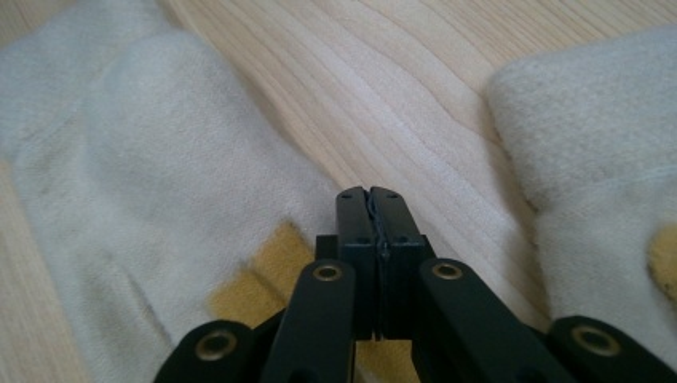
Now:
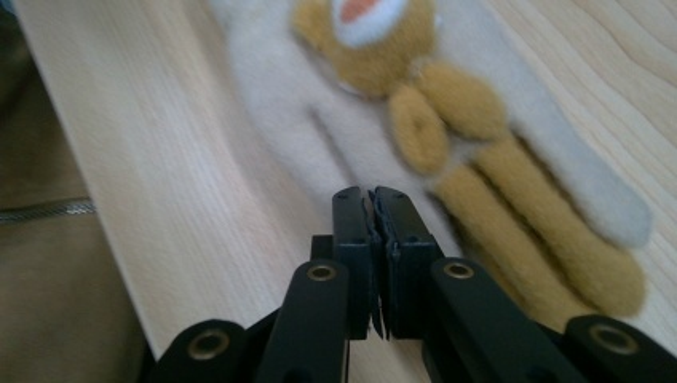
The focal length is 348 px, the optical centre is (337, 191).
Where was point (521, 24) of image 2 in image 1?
[335, 84]
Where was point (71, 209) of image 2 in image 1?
out of view
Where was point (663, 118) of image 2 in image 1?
[486, 180]
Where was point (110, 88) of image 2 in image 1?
out of view
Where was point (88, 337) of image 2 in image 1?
out of view
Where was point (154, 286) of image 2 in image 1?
out of view
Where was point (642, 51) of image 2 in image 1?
[462, 105]
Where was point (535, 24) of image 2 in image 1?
[350, 82]
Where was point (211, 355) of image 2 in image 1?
on the gripper
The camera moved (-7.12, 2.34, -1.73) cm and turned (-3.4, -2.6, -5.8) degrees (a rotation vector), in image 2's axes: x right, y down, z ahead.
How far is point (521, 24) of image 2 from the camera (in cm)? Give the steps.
Match in image 1: (335, 84)
Lens distortion: small
Without the rotation = (335, 84) rotated by (3.4, 2.6, 5.8) degrees = (363, 62)
Parallax in x = 363 − 521 = -158 px
Pixels from centre = 363 − 337 = 26 px
Depth = (focal length × move right − pixels from centre × move ahead) / parallax = (348 × (-7.12) − 26 × (-1.73)) / (-158) = (-2477.76 − (-44.98)) / (-158) = -2432.78 / (-158) = 15.4 cm
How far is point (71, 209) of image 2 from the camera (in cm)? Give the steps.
Match in image 1: out of view, so can't triangulate
Estimated depth ≈ 15.0 cm
